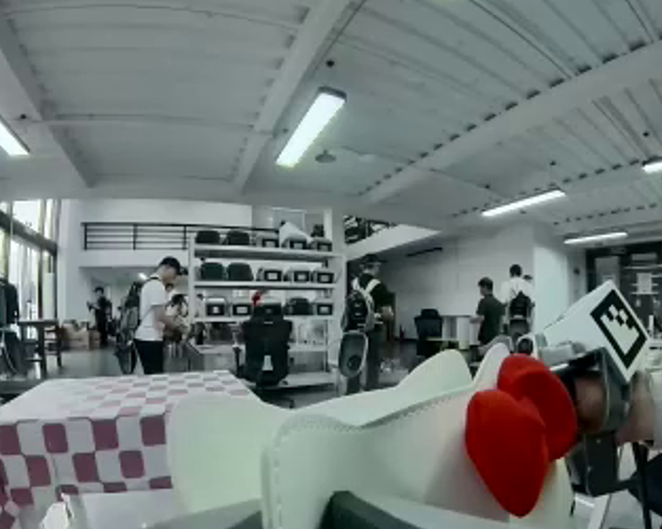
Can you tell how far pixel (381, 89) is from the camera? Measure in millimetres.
2694mm
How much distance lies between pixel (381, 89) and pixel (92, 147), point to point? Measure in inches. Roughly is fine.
119in
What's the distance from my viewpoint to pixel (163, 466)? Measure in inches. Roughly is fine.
27in
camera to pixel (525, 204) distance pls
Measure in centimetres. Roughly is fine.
395cm
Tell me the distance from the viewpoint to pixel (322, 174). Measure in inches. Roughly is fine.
175in
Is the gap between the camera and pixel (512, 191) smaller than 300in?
Yes
